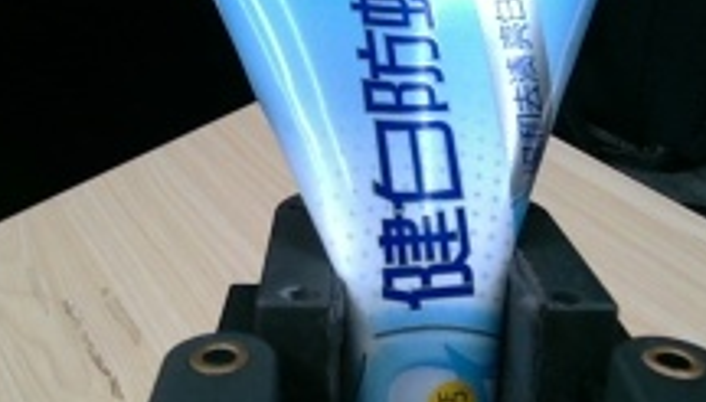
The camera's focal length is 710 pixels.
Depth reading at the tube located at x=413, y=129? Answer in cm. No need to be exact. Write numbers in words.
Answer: Nine centimetres
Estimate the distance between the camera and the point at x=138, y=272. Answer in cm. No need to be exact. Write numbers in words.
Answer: Forty-five centimetres
